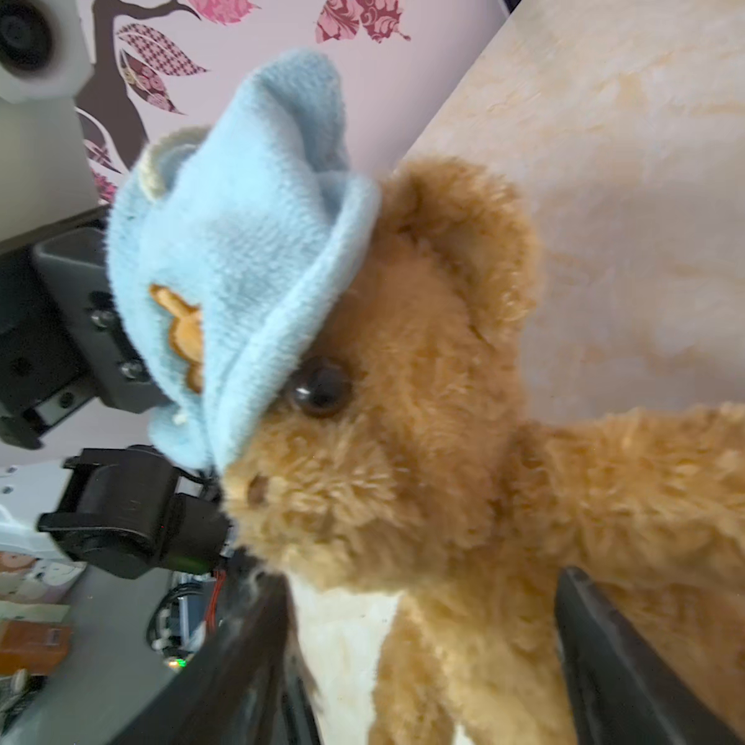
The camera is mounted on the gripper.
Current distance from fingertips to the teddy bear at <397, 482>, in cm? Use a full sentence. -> Distance from the claw tips to the teddy bear at <397, 482> is estimated at 2.3 centimeters.
